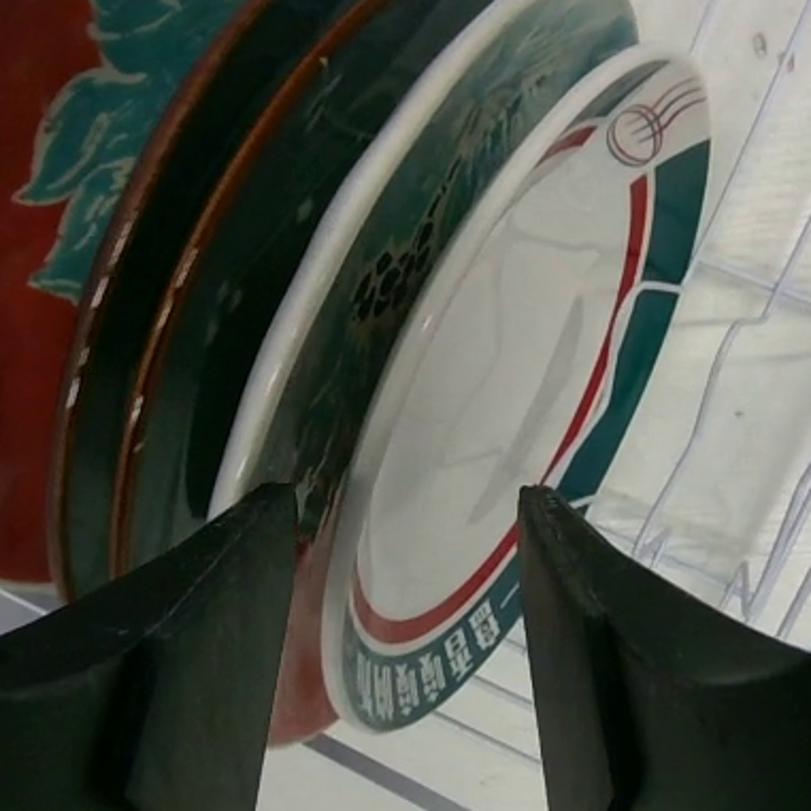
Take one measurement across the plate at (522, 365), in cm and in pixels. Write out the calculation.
Actual size ≈ 17.6 cm
Edge pixels: (345, 719), (675, 60)
Size in the image = √((675 − 345)² + (719 − 60)²) = 737 px
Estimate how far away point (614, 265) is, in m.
0.28
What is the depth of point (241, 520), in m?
0.12
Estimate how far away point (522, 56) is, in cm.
16.5
